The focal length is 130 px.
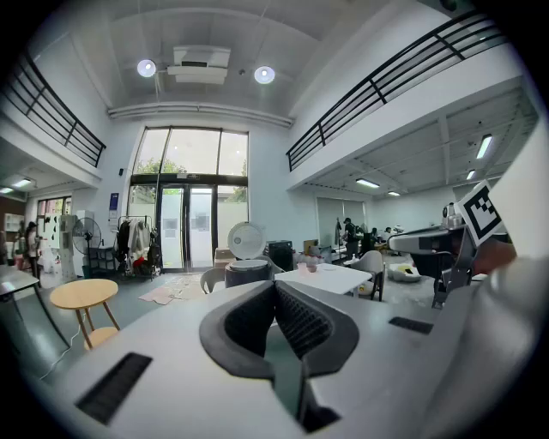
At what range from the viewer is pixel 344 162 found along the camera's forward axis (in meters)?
2.594

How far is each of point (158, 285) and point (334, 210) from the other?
6902 mm

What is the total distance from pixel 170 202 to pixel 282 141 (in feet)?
15.672

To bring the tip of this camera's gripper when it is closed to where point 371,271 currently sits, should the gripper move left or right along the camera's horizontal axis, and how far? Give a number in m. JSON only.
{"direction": "right", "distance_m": 1.445}

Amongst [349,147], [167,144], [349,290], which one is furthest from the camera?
[167,144]

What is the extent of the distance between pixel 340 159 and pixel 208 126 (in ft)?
15.660

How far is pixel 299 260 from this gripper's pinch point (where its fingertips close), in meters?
4.192

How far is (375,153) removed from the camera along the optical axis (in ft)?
8.384

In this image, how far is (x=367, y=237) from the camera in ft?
16.964

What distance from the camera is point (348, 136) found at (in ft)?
7.172

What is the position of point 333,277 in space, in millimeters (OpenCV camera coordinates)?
(582, 573, 1151)

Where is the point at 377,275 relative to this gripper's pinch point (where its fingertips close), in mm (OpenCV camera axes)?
(1309, 673, 1226)

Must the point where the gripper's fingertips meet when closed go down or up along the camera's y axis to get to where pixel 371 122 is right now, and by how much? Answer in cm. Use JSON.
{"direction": "up", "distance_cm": 176.8}

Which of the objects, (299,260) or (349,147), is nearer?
(349,147)

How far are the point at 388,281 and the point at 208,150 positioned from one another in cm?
687.0

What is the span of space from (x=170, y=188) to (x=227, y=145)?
2540 millimetres

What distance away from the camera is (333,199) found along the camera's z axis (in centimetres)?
572.6

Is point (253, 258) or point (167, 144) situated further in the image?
point (167, 144)

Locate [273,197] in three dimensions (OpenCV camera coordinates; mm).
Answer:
(-12, -744, 4542)

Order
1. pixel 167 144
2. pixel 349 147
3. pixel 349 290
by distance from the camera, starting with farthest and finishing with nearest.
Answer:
pixel 167 144
pixel 349 147
pixel 349 290

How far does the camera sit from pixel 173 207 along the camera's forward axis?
11.679 ft

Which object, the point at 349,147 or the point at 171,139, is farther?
the point at 171,139

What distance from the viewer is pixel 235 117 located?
4.126 metres

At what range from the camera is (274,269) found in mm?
1991

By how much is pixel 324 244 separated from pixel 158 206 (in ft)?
20.595

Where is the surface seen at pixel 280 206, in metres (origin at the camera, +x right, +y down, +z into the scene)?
(0.262, -0.449, 4.621)

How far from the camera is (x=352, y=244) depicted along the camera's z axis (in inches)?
172.52
